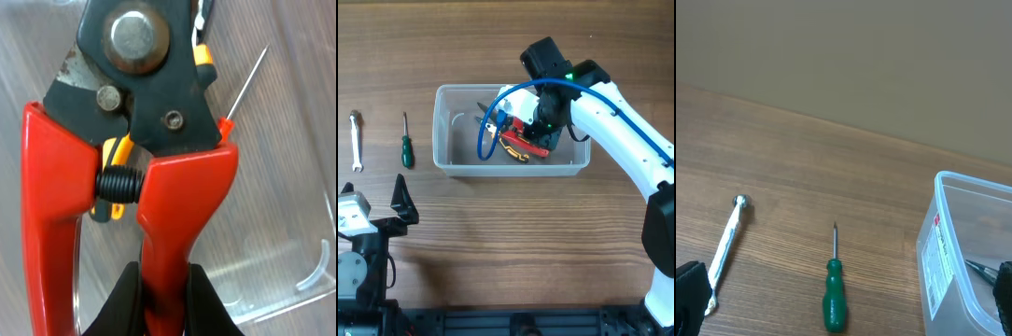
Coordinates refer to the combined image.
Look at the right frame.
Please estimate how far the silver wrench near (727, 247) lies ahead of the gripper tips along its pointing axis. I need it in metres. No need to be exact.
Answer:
0.16 m
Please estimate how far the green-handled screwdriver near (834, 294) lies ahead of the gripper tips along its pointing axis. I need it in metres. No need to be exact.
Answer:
0.12 m
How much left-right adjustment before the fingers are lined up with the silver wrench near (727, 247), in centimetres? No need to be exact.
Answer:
12 cm to the left
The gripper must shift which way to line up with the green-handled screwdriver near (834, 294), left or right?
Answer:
Left
